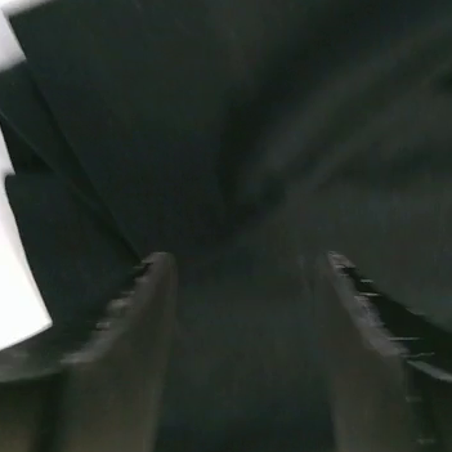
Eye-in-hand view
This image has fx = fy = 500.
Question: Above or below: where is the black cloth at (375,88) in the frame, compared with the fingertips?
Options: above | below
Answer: above

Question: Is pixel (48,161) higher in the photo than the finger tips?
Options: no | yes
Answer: yes

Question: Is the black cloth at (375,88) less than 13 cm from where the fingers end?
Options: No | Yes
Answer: Yes

